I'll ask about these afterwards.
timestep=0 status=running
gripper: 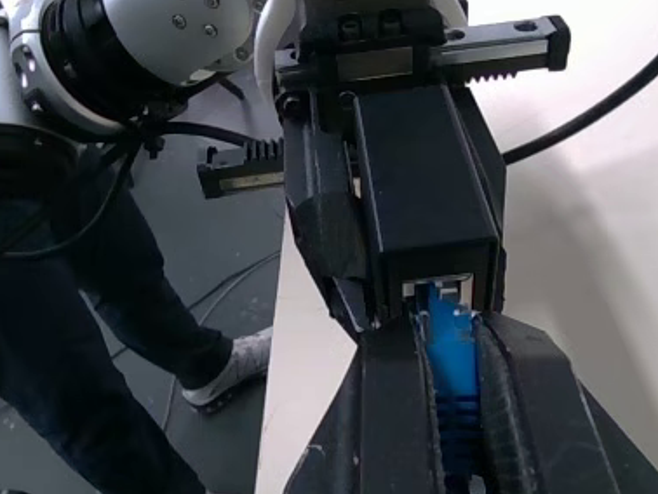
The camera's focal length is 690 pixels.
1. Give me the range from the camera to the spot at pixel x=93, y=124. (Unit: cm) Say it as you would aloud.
thirty centimetres
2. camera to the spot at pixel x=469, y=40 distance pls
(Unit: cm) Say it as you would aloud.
sixteen centimetres
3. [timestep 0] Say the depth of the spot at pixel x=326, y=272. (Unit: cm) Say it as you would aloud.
thirteen centimetres
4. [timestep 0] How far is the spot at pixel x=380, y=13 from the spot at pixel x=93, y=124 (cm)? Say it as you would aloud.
eighteen centimetres
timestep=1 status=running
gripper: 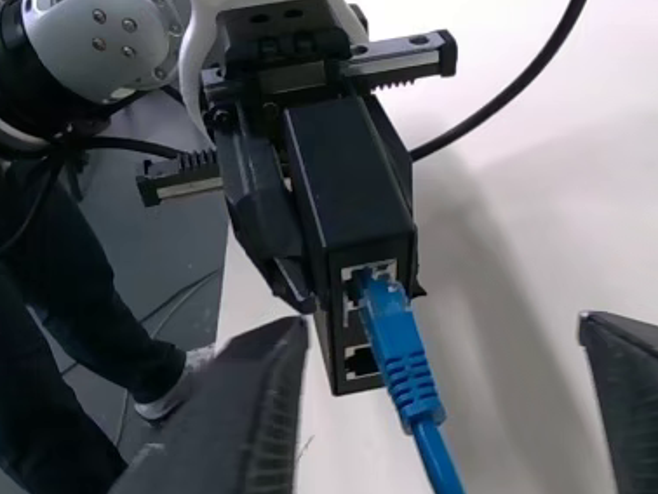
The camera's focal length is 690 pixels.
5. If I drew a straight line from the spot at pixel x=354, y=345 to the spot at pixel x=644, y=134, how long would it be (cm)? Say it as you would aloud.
nineteen centimetres
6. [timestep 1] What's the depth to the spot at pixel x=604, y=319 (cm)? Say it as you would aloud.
ten centimetres
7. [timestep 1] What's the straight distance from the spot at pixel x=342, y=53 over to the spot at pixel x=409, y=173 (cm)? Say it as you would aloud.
five centimetres
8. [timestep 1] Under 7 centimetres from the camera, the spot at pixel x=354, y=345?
nope
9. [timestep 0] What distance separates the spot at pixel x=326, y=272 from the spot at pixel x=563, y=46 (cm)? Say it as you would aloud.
eight centimetres
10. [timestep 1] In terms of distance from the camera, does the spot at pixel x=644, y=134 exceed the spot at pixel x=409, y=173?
yep
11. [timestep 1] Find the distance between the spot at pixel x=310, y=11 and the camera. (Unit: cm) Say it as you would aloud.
nineteen centimetres
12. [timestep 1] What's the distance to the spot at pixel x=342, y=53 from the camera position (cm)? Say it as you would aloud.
nineteen centimetres
